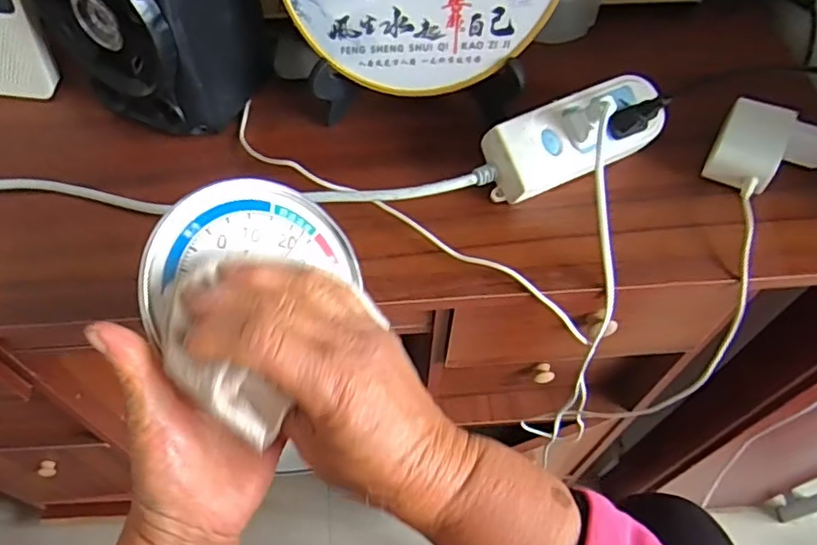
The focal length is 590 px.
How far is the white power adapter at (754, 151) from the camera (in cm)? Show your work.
Edge pixels: (764, 102), (732, 187)
Actual size ≈ 6.4 cm
Size in the image = √((764 − 732)² + (187 − 102)²) = 91 px
Distance = focal length × actual size ÷ size in the image = 590 × 6.4 ÷ 91 = 41.5 cm
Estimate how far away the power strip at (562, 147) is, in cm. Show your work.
Edge pixels: (485, 164), (658, 92)
Actual size ≈ 13.5 cm
Size in the image = √((658 − 485)² + (164 − 92)²) = 187 px
Distance = focal length × actual size ÷ size in the image = 590 × 13.5 ÷ 187 = 42.6 cm
